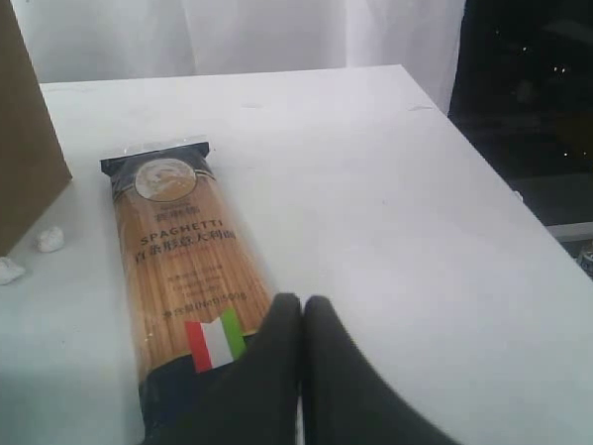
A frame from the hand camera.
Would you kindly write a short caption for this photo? A packet of spaghetti lies on a white table in front of a dark gripper.
Next: the spaghetti packet at pixel (179, 263) or point (272, 241), which is closer to the camera? Tell me briefly. The spaghetti packet at pixel (179, 263).
Need depth of point (252, 91) from the camera. Tell me briefly. Estimated at 658 mm.
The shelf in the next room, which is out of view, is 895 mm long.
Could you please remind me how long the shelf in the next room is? 895 mm
the depth at point (136, 26)? Tell me briefly. 741 mm, roughly.
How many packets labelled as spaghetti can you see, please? One
Point (370, 244) vs point (592, 128): is the first one farther from the camera? True or false? false
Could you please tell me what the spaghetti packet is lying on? A white tabletop
